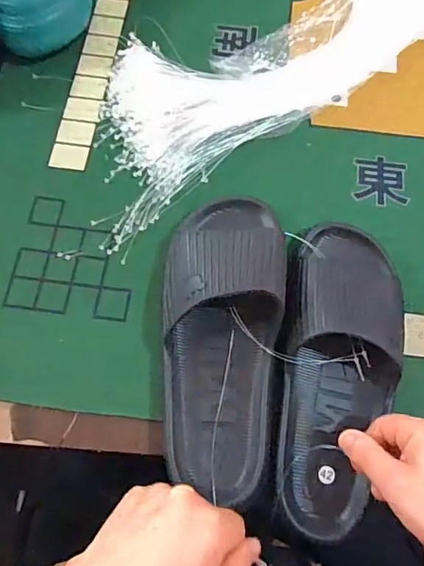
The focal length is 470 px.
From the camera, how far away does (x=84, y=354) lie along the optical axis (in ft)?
1.421

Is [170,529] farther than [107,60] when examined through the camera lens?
No

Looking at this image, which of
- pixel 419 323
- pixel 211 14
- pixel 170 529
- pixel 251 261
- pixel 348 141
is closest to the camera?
pixel 170 529

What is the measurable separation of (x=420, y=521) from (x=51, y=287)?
1.151ft

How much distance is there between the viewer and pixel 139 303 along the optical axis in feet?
1.461

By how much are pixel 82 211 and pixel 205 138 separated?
14.6cm

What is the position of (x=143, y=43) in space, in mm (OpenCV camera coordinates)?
(-78, -270, 515)

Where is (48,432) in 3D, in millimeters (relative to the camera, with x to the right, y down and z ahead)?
(-139, 126, 415)

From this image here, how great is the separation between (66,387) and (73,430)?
3.6cm

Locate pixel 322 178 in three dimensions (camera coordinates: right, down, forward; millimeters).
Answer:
(118, -112, 494)

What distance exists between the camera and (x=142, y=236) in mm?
458

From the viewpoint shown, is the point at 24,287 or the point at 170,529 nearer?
the point at 170,529

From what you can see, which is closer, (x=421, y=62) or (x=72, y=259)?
(x=72, y=259)

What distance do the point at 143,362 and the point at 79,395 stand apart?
61 mm

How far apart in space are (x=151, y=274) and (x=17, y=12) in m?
0.309

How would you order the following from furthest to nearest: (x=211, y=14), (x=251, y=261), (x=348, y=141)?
(x=211, y=14), (x=348, y=141), (x=251, y=261)

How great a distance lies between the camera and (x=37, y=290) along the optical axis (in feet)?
1.477

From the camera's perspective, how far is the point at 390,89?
51.7 centimetres

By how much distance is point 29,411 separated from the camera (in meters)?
0.420

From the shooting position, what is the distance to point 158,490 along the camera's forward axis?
318 mm

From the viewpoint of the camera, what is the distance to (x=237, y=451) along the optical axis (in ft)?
1.272

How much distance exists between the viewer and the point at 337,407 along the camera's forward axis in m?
0.403

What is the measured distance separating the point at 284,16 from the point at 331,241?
320mm
